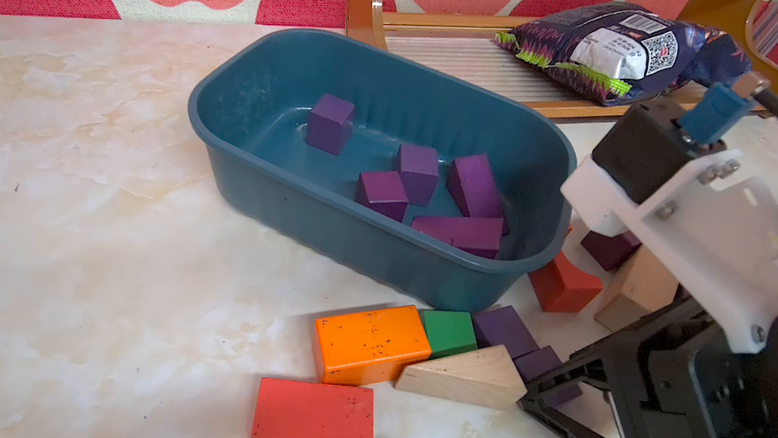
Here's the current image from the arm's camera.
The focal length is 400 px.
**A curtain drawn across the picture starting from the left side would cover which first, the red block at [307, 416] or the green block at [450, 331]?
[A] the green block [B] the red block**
B

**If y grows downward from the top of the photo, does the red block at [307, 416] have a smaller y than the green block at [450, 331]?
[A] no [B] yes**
A

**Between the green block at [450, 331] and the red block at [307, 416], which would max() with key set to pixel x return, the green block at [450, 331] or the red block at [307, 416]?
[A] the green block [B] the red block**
A

